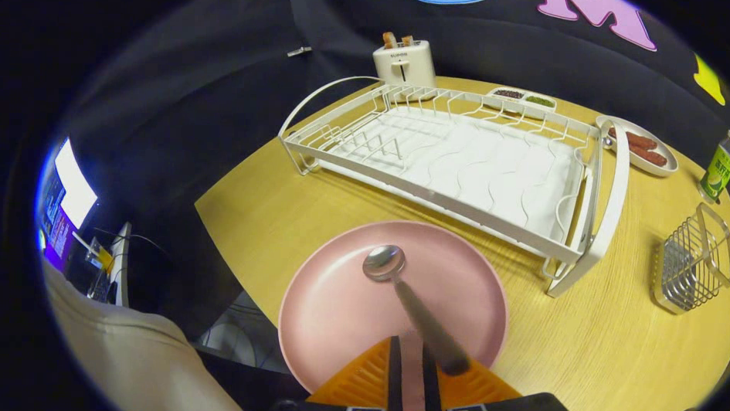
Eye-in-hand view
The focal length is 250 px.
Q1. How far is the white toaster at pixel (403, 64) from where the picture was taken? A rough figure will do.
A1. 424mm

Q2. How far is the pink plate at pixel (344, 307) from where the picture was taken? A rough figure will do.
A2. 211mm

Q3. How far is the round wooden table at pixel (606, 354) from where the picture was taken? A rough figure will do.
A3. 97mm

